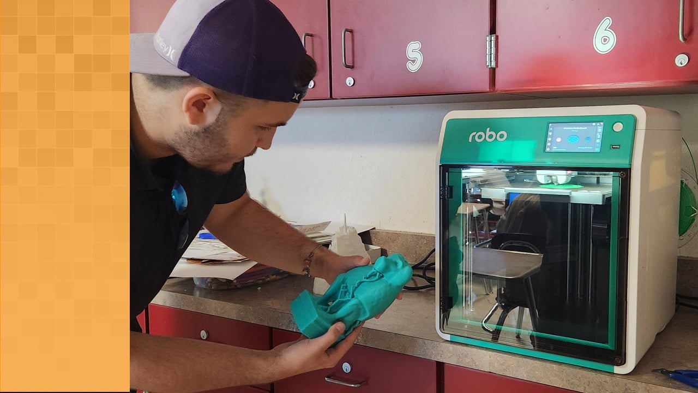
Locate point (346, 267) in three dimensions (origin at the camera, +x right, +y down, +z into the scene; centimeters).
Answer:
(-1, 17, 140)

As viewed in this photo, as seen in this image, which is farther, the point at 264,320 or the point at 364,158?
the point at 364,158

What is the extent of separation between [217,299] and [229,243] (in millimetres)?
198

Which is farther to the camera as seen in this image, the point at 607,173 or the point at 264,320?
the point at 264,320

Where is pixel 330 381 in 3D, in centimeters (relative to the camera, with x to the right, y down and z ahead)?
(-5, 47, 143)

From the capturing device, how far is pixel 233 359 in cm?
109

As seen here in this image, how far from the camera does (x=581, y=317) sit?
3.78ft

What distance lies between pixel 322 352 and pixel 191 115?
530 millimetres

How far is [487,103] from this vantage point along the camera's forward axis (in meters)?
1.82

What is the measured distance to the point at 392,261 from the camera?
1.21 metres

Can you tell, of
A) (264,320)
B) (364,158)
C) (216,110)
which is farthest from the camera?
(364,158)

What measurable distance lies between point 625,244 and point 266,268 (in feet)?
3.57

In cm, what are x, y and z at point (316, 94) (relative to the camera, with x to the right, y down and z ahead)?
(-10, -30, 167)

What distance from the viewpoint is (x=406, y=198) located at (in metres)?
1.99

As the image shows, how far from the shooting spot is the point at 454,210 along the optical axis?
50.5 inches

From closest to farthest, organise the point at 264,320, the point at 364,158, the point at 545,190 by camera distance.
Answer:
the point at 545,190 < the point at 264,320 < the point at 364,158

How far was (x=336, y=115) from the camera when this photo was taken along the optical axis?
6.87 feet

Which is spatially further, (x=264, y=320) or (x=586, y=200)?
(x=264, y=320)

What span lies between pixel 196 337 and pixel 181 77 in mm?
981

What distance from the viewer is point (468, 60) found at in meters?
1.41

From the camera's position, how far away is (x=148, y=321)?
5.90 ft

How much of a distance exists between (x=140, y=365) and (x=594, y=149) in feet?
3.06

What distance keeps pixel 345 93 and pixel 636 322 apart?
0.94m
